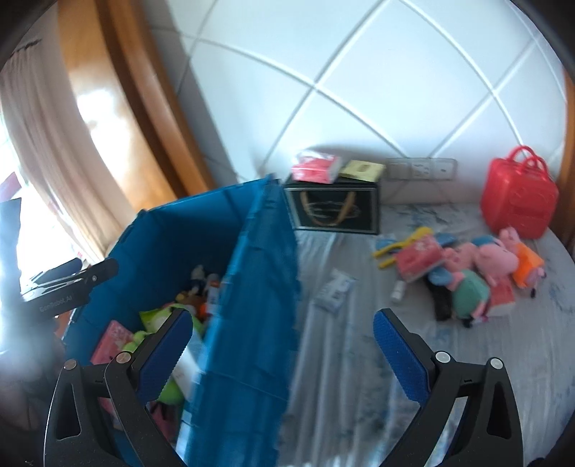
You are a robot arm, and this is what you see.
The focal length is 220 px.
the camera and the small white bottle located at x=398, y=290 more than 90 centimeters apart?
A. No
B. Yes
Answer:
A
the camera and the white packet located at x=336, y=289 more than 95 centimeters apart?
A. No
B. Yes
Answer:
A
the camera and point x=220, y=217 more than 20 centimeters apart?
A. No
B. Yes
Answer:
B
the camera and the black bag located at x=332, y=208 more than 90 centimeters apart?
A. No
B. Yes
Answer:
A
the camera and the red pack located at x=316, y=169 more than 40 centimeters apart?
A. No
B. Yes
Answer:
B
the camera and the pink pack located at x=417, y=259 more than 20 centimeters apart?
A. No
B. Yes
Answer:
B
